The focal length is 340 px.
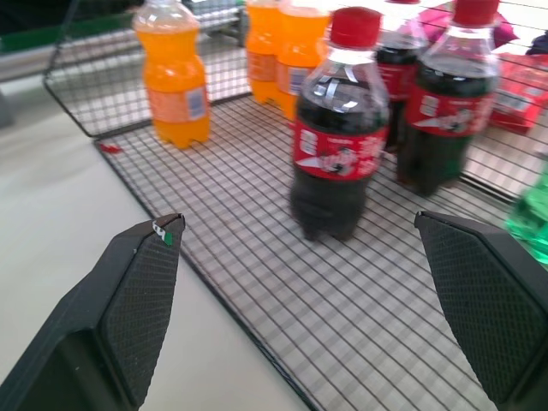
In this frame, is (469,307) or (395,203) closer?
(469,307)

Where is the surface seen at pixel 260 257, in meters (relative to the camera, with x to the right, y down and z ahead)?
(-0.007, 0.040, 0.259)

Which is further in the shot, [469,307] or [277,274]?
[277,274]

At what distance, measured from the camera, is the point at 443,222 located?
0.086 m

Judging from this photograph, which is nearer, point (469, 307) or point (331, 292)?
point (469, 307)

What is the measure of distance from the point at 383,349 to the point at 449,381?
39 mm

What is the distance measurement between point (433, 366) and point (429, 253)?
0.478 feet

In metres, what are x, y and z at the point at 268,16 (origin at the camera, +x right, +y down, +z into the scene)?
(-0.002, -0.213, 0.379)

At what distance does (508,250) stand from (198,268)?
20.9cm

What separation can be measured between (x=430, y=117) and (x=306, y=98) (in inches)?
4.67

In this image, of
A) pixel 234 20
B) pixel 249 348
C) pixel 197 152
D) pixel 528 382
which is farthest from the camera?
pixel 234 20

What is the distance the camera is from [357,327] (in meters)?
0.218

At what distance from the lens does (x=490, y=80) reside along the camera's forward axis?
0.244 meters

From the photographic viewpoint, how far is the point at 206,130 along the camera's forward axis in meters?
0.370

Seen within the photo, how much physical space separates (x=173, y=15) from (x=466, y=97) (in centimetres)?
25.0

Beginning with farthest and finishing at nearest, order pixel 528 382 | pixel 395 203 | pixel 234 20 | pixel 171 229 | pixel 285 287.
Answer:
pixel 234 20, pixel 395 203, pixel 285 287, pixel 171 229, pixel 528 382

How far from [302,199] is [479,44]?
16.8 centimetres

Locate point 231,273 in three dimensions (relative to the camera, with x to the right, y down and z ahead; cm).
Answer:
(-2.8, 5.0, 24.6)

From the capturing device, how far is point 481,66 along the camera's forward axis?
241 mm

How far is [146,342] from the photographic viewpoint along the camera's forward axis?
0.233 feet

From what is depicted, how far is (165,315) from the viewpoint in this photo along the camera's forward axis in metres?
0.084

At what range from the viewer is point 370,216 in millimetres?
299

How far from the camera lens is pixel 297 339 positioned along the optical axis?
0.688 feet
